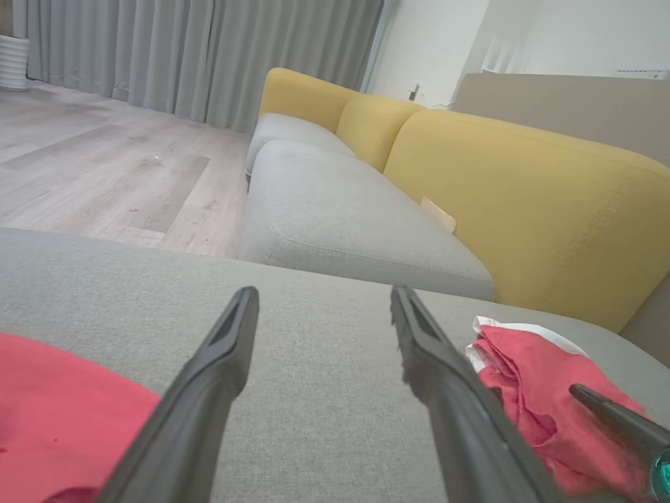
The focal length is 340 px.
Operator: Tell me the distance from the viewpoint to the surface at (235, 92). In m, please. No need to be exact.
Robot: 3.4
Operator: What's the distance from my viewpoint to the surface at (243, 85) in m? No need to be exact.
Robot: 3.4
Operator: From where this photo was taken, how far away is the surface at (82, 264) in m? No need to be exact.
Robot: 0.3
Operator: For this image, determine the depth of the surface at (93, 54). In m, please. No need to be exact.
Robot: 3.0
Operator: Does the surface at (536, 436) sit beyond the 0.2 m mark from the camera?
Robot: Yes.
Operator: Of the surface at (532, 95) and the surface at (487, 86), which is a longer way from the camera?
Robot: surface at (487, 86)
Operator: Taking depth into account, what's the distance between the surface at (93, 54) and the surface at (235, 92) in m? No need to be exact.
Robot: 1.3
